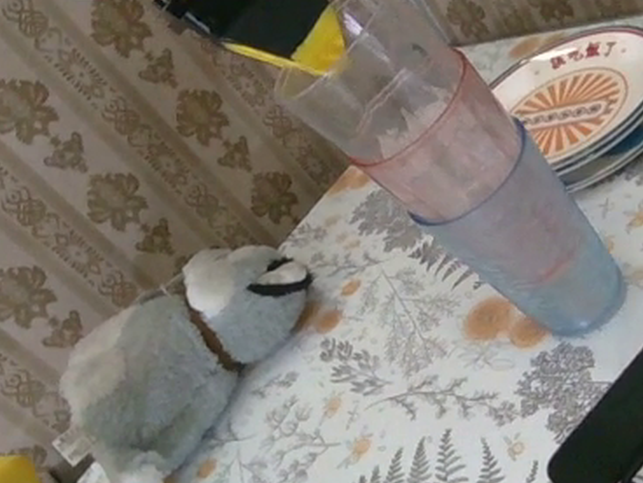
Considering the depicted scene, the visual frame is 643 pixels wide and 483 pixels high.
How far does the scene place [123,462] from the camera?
55.4 centimetres

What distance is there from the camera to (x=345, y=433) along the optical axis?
1.688 ft

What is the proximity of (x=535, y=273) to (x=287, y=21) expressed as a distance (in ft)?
0.653

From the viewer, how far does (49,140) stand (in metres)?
0.744

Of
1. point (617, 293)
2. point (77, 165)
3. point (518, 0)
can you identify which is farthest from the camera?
point (518, 0)

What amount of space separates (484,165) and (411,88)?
0.188 feet

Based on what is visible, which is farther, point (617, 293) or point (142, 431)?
point (142, 431)

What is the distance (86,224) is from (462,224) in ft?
1.721

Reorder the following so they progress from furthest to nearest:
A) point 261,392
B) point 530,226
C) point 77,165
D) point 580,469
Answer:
point 77,165 > point 261,392 > point 530,226 > point 580,469

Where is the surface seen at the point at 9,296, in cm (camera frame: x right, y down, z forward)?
(-32.5, 5.7, 74.0)

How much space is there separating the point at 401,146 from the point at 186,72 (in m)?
0.532

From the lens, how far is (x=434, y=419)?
1.535 ft

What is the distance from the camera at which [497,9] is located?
854 mm

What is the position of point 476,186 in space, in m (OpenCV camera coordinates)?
(0.081, -0.029, 0.353)

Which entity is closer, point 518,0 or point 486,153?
point 486,153

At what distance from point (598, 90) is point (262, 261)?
335 mm

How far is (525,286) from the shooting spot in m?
0.401

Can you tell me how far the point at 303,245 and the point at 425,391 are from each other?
0.314 metres

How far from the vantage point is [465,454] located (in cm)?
42.9

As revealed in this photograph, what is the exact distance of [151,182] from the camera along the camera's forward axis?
31.63 inches

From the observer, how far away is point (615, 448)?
0.315 m

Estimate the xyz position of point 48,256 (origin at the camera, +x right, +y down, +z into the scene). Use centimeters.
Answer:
(-29.2, 1.6, 75.5)

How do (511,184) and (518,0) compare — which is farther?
(518,0)
